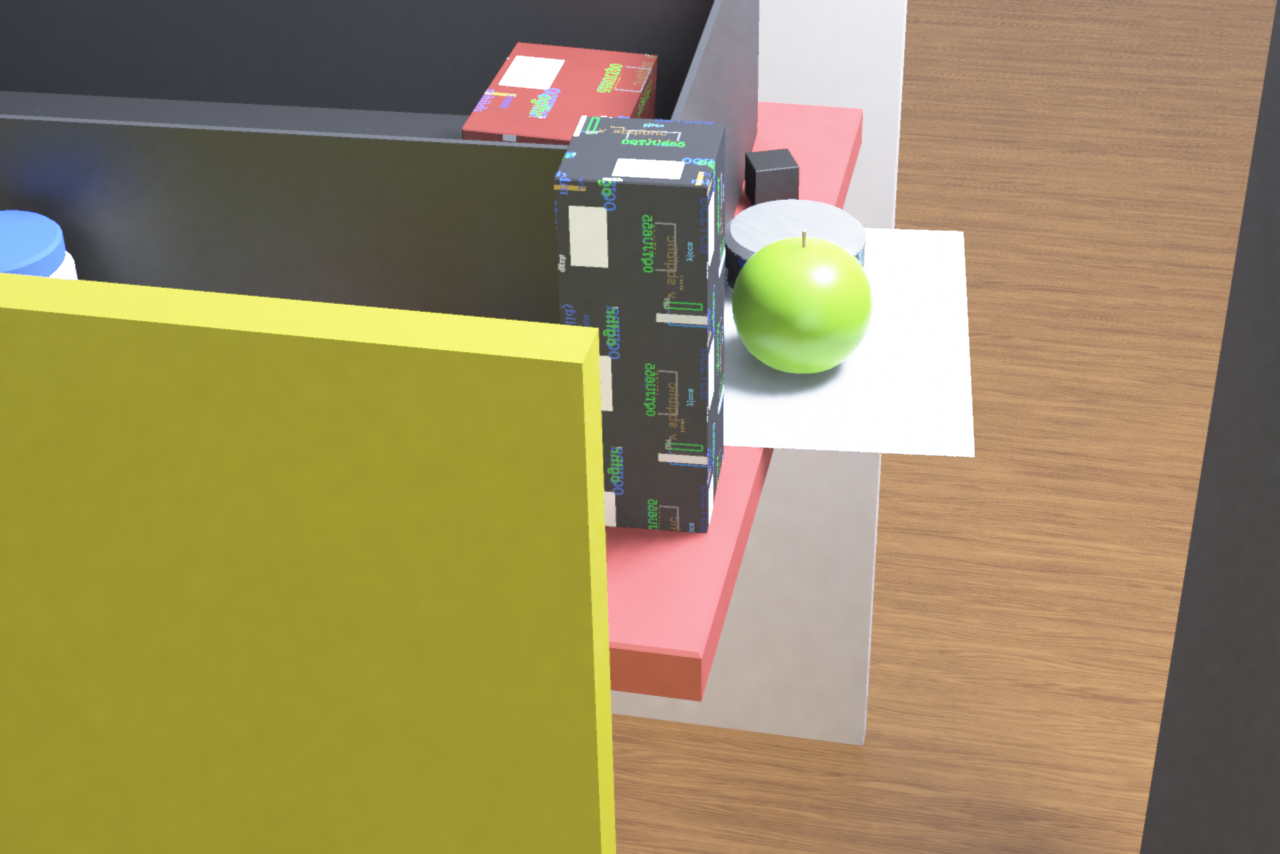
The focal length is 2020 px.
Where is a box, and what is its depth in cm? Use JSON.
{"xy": [650, 307], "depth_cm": 93.9}
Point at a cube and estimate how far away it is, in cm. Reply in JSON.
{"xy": [771, 176], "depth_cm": 129.0}
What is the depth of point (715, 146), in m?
0.935
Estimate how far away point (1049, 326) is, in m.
2.684
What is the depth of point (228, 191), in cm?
103.2
